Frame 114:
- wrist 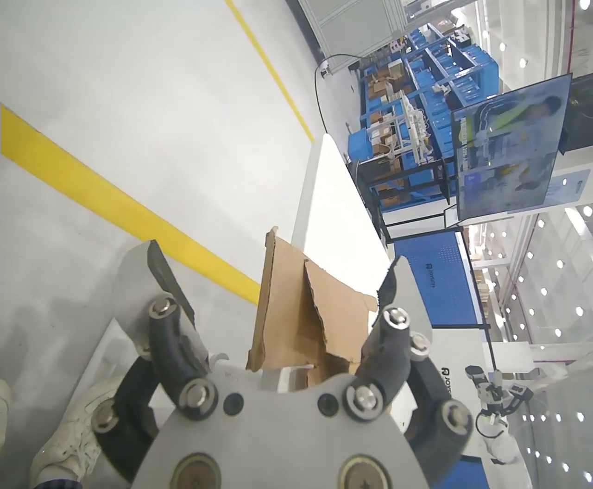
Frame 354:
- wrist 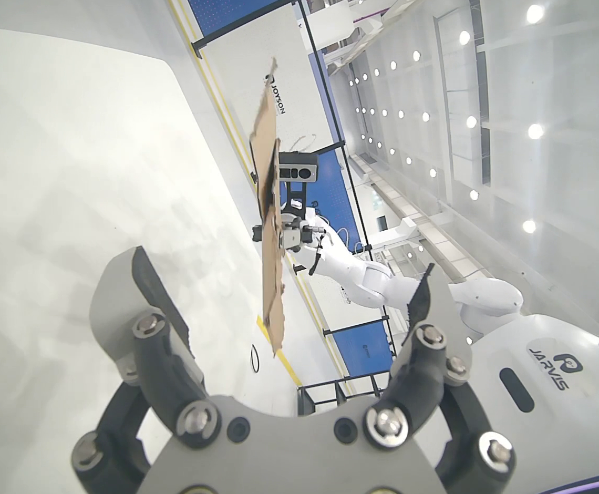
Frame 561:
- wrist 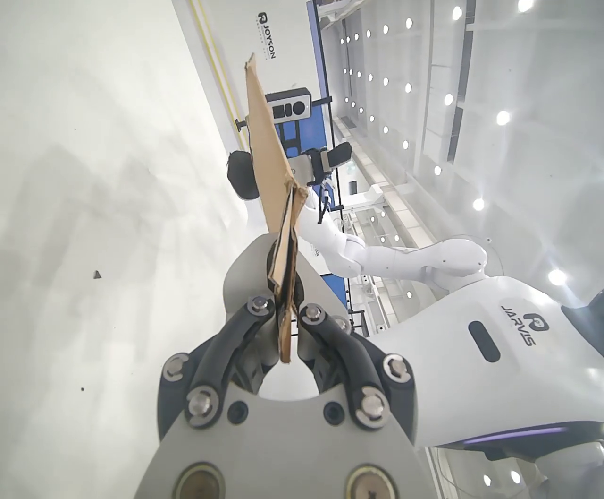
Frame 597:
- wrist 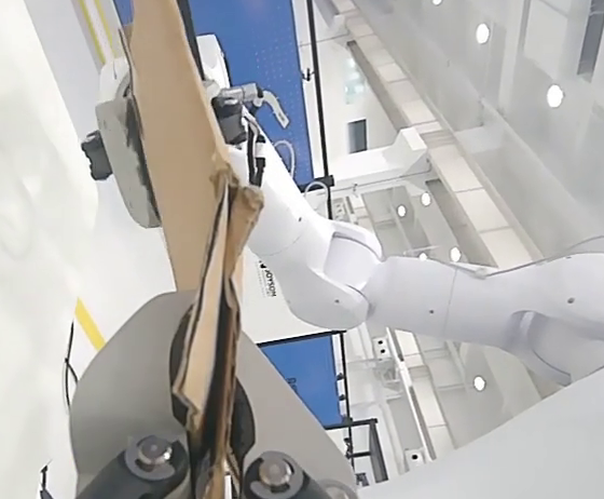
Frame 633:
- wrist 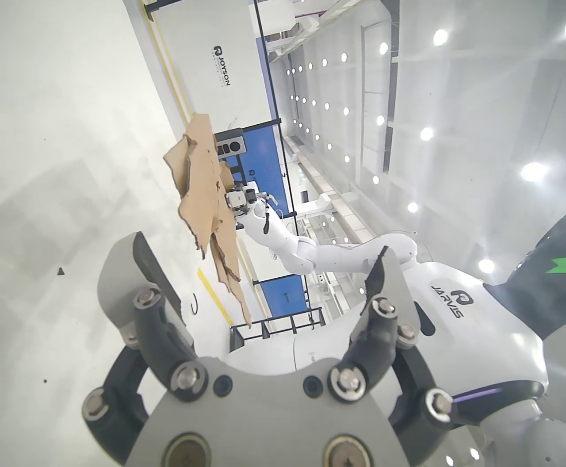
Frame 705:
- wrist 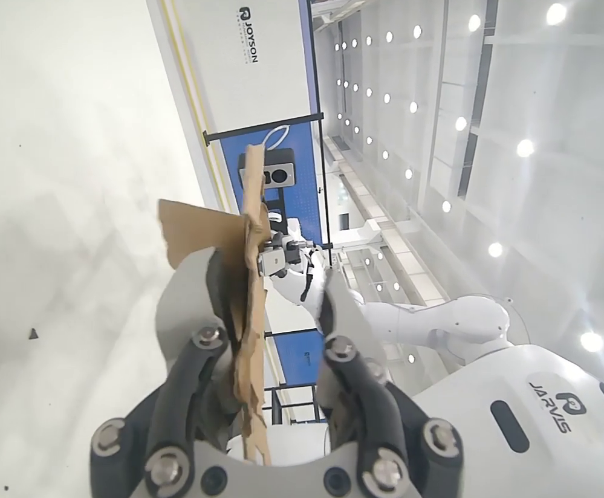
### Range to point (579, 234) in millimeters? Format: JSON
{"value_mm": 3642}

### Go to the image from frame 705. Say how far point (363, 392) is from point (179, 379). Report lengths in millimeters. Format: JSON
{"value_mm": 50}

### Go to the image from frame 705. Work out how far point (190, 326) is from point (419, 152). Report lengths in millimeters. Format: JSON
{"value_mm": 6828}

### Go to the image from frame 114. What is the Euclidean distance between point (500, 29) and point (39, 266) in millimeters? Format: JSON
{"value_mm": 7177}

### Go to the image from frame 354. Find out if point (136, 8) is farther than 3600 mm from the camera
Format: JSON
{"value": false}

